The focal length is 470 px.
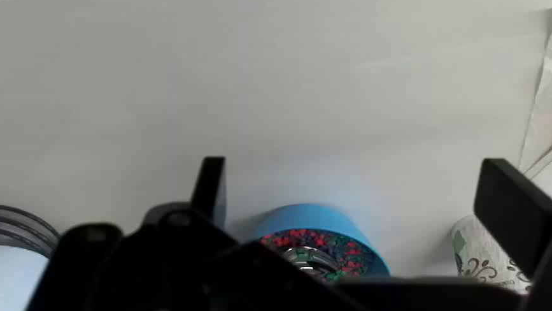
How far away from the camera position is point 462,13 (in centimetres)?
38.3

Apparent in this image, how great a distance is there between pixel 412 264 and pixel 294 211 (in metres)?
0.170

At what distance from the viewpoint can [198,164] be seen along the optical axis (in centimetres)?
49.9

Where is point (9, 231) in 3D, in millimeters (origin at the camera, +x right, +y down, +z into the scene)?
(-313, 89, 545)

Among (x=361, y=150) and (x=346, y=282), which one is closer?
(x=346, y=282)

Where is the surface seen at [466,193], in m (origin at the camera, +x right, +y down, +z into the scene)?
(0.199, 0.039, 0.498)

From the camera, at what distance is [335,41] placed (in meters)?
0.404

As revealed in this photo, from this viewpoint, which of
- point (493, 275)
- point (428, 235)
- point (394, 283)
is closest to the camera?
point (394, 283)

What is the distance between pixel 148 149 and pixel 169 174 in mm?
38

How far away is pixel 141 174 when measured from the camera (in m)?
0.512

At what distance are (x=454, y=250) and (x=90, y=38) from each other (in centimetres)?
45.2

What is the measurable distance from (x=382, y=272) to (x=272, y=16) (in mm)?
272

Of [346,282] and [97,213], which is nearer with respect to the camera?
[346,282]

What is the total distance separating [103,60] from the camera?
430 mm

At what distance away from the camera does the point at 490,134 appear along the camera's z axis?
0.452 metres

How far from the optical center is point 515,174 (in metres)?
0.144

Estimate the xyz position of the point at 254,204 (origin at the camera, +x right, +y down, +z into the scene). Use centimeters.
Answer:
(-2.4, 5.5, 52.7)

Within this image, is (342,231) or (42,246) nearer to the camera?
(342,231)

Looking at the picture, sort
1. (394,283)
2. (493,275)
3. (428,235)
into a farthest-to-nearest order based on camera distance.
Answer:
(428,235) → (493,275) → (394,283)

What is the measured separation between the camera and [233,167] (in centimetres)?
49.8

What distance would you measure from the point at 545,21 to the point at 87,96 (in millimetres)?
417

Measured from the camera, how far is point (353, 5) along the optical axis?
384 mm

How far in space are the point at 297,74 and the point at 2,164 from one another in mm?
349
